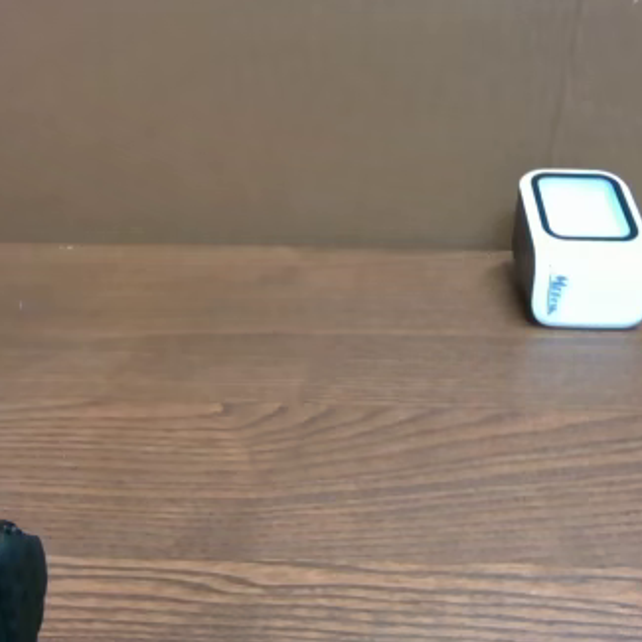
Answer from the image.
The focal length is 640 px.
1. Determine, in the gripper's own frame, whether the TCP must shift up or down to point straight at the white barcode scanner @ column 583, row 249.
down
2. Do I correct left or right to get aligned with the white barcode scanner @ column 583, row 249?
right
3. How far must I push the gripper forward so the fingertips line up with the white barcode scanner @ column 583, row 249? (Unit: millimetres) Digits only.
381
